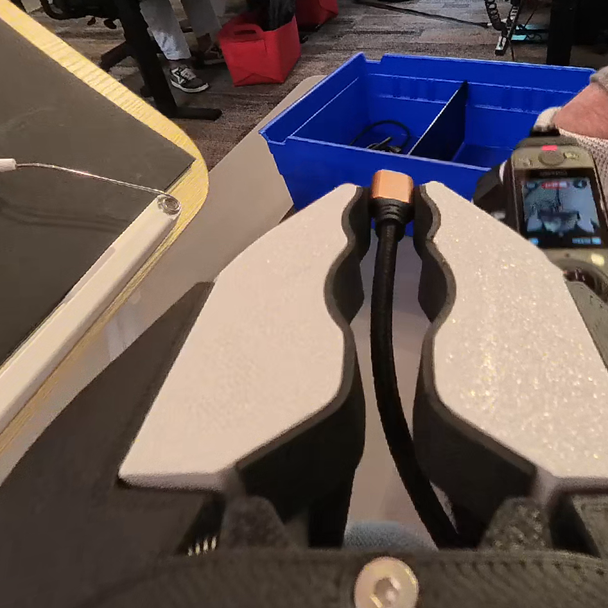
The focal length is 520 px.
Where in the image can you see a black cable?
(384, 339)

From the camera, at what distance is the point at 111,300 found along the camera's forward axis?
0.267 metres

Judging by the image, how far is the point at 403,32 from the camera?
2934 millimetres

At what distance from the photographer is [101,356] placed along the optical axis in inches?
19.04

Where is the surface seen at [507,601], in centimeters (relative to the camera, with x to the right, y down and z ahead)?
(2.0, 2.7, 5.0)

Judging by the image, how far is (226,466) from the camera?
0.069 meters

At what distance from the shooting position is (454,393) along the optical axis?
73 millimetres

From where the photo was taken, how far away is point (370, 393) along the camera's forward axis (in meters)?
0.392

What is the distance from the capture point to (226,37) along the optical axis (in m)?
2.580

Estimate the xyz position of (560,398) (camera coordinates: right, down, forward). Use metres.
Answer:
(0.036, 0.013, 0.069)

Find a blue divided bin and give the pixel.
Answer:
[340, 146]

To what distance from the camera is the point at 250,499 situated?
0.066 meters
